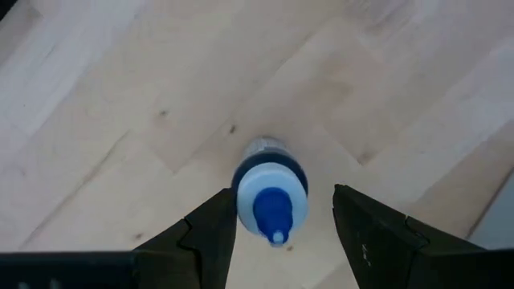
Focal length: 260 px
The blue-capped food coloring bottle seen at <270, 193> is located 0.4 inches from the end effector's fingertips.
